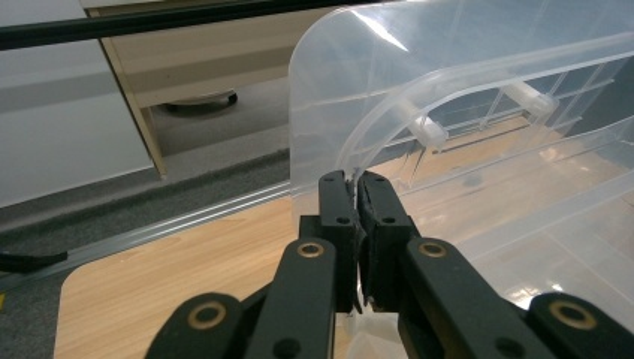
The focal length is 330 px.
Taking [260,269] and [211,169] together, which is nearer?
[260,269]

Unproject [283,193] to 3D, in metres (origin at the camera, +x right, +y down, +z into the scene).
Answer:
(-0.138, 0.057, 1.310)

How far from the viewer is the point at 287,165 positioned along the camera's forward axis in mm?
1455

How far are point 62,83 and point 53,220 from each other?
0.533 meters

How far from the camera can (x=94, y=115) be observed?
1.121 m

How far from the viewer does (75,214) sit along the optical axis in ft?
4.045

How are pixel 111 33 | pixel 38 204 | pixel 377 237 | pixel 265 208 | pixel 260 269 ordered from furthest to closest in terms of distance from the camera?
pixel 38 204 → pixel 111 33 → pixel 265 208 → pixel 260 269 → pixel 377 237

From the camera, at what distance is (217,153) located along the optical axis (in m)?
1.524

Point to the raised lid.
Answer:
(449, 68)

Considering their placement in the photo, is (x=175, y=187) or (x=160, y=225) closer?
(x=160, y=225)

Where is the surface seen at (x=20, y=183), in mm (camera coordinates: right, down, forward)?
(-1054, 13, 1141)

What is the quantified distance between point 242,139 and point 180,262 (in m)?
1.265

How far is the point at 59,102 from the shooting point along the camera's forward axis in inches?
41.17

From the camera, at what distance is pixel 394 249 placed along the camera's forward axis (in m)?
0.079

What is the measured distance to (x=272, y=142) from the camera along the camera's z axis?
158.6cm

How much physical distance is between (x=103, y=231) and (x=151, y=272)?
3.271 ft

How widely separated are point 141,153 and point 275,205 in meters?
1.058

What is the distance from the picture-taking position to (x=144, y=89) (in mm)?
1179
